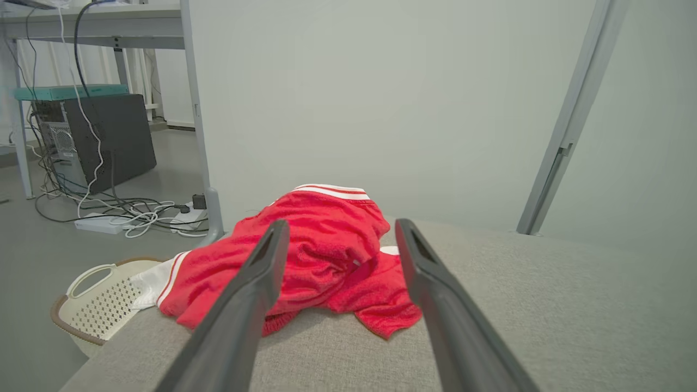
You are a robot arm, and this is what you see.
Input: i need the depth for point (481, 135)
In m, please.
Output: About 0.676 m
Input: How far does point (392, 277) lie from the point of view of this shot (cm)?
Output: About 27.7 cm
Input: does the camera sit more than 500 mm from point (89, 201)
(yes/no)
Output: Yes
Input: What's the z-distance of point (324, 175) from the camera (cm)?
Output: About 78.9 cm
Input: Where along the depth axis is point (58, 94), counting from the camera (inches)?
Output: About 43.3 in
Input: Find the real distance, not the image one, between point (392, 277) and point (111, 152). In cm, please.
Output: About 170.0 cm
